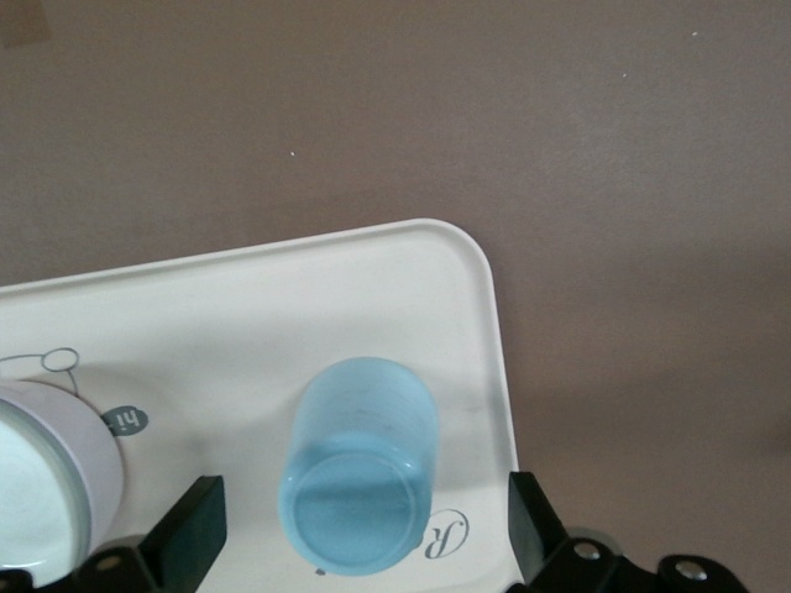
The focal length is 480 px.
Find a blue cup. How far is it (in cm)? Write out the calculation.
Pixel: (362, 467)
Endpoints: (288, 452), (433, 481)
Size in the image = sqrt((433 - 288)^2 + (481 - 452)^2) = 148 px
Real size ≈ 5.5 cm
Depth = focal length * real size / size in the image = 480 * 5.5 / 148 = 17.8 cm
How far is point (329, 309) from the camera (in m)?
0.245
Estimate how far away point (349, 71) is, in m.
0.235
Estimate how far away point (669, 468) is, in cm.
26.2
